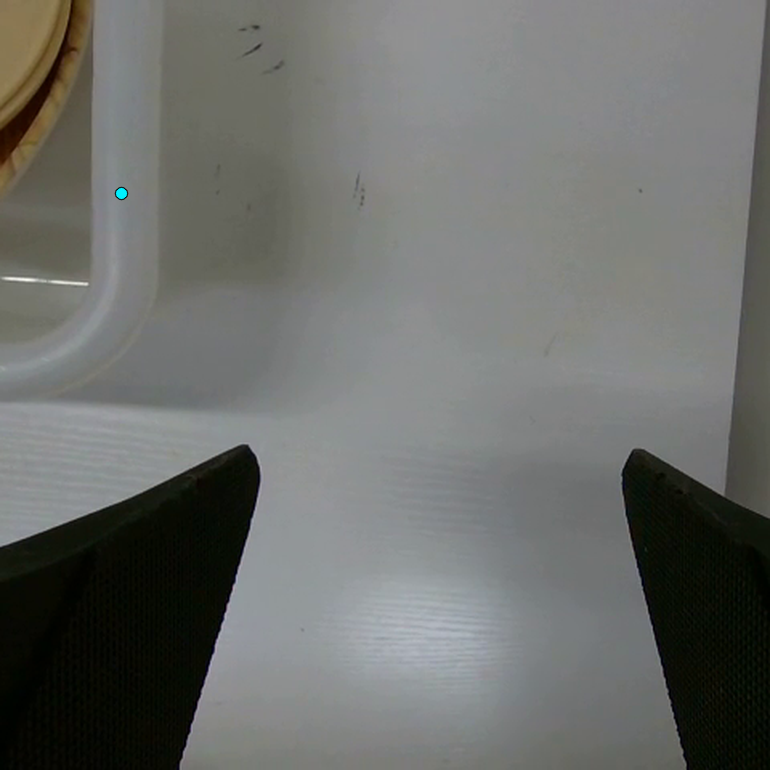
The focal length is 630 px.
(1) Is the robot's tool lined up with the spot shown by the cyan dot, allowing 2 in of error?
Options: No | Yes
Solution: No
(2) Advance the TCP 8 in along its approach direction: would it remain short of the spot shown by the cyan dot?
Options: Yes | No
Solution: No
